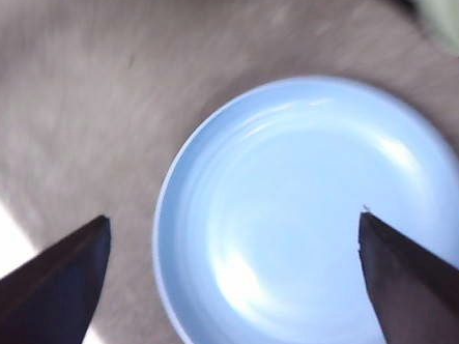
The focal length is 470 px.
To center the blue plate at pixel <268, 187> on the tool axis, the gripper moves 2.3 cm to the right and 8.9 cm down.
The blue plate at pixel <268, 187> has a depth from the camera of 32.3 cm.
